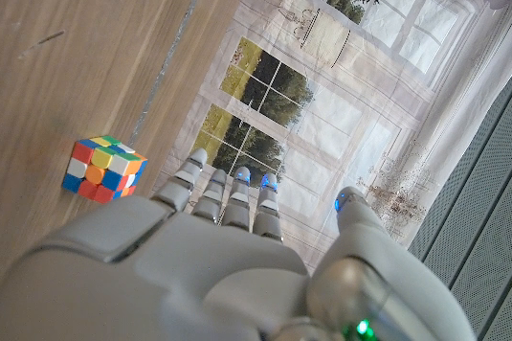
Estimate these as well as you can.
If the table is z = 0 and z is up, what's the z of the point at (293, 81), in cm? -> Its height is 22.6 cm.
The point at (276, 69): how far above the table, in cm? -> It's 16.8 cm up.
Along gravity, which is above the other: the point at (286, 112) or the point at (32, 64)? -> It's the point at (286, 112).
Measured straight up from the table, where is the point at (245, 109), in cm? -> Its height is 13.8 cm.
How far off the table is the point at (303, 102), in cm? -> Its height is 27.9 cm.
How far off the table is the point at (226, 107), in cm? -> Its height is 8.7 cm.
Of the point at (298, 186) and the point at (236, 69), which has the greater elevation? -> The point at (298, 186) is higher.
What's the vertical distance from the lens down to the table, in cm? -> It's 15.0 cm up.
